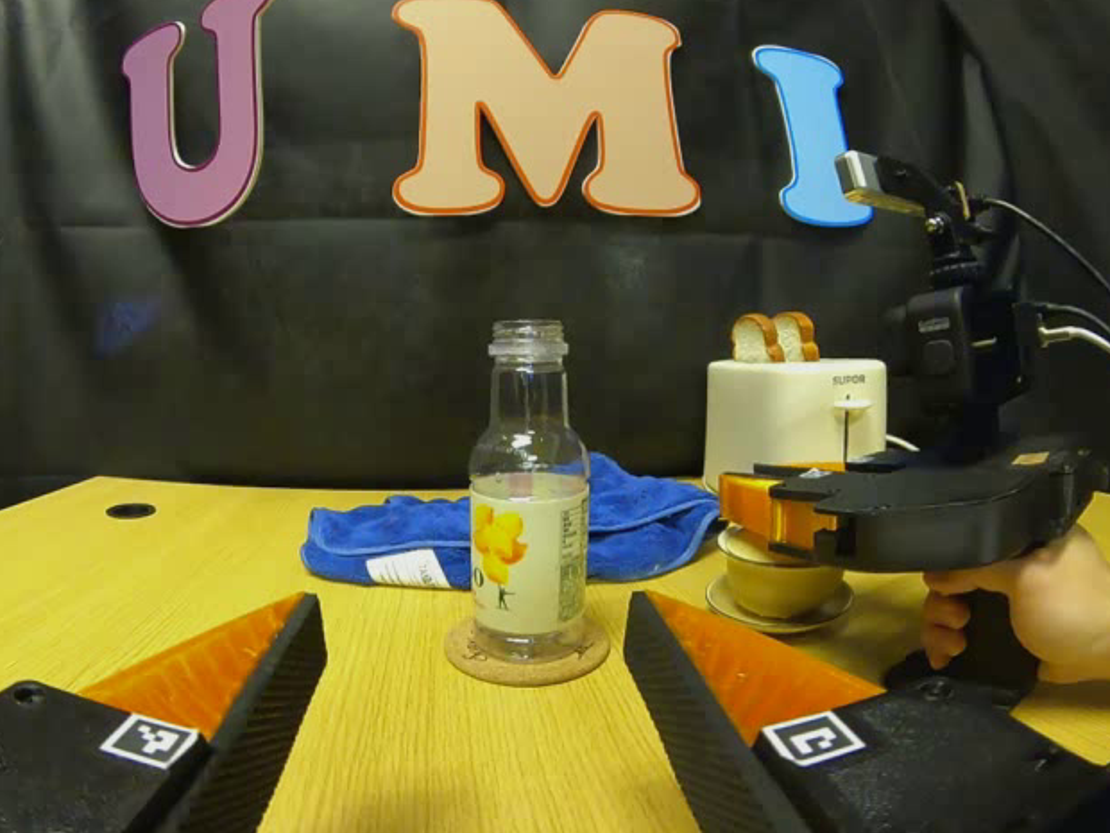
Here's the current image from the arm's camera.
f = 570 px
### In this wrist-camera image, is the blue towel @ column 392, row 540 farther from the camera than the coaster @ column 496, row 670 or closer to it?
farther

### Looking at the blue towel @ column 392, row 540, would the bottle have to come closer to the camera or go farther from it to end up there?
farther

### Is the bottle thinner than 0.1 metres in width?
yes

